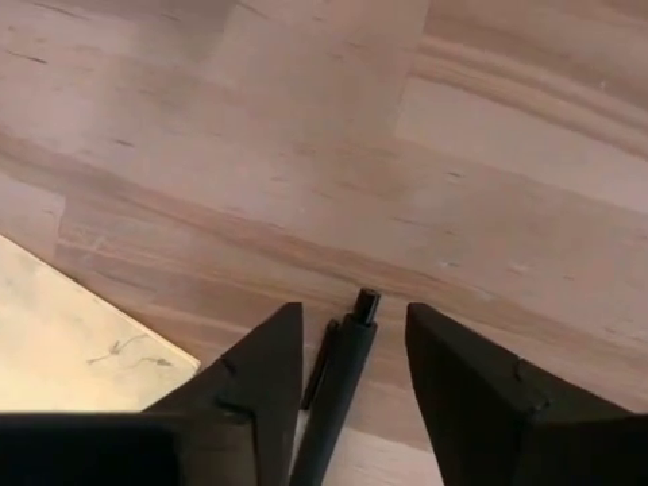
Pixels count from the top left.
to get to the black pen, which way does the gripper go and how far on each axis
Use a full sentence. Using the gripper's own axes, the move from the fingertips to the black pen is 0.7 centimeters to the left, 2.6 centimeters down and 1.1 centimeters forward.
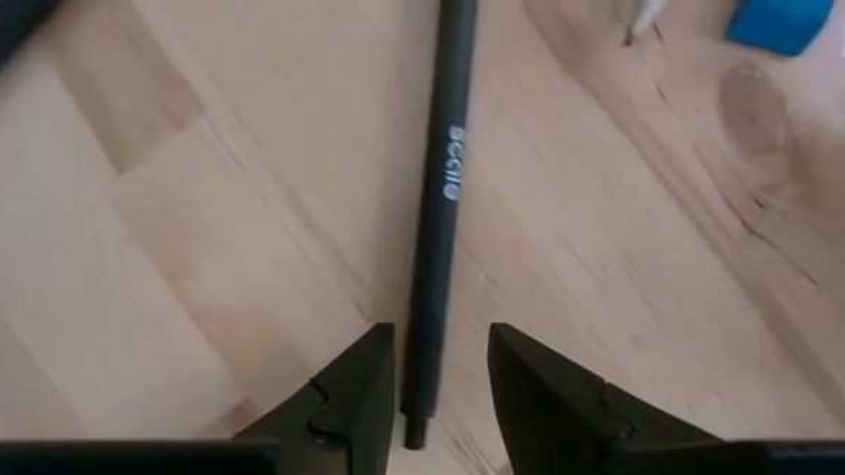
to get to the black pen, which way does the gripper go and how far on each axis
Use a full sentence. Using the gripper's own axes, the move from the fingertips to the black pen is 0.2 centimeters to the left, 3.1 centimeters up and 2.3 centimeters forward.
